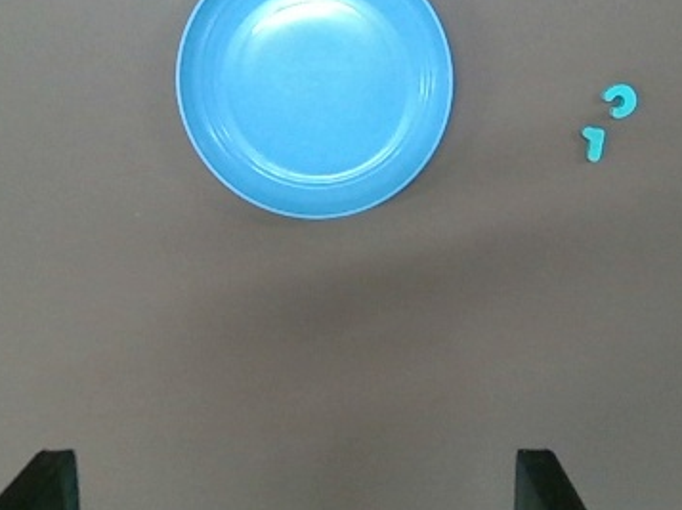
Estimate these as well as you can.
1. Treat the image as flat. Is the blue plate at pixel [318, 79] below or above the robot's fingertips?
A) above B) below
A
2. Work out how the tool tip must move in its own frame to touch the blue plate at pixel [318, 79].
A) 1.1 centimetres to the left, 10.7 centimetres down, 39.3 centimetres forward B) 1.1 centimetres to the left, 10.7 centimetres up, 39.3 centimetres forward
B
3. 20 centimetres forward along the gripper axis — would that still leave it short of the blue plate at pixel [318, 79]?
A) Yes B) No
A
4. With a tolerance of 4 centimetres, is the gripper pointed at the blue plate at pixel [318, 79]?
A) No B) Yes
A
